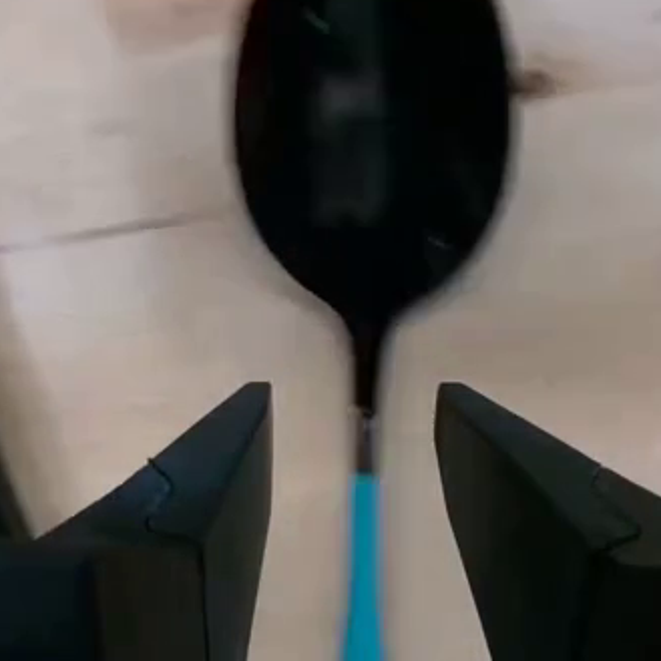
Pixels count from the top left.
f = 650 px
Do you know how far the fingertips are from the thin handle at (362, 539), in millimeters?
40
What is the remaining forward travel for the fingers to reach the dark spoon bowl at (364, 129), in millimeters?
12
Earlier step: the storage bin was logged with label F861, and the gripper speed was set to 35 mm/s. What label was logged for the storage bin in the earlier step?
The storage bin was logged with label F861.
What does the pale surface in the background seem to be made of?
Light-coloured wood
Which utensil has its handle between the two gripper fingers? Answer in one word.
Spoon
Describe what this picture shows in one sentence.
A black spoon with a blue handle lies on a pale wooden surface, with two dark gripper fingers on either side of its handle.
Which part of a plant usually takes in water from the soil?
The roots usually take in water from the soil.
